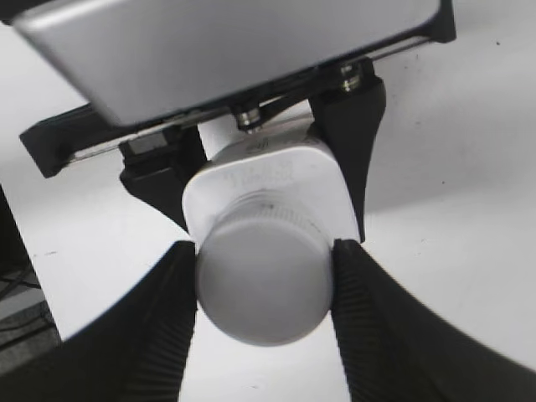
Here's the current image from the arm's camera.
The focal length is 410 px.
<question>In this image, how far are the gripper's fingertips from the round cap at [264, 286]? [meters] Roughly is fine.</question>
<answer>about 0.01 meters</answer>
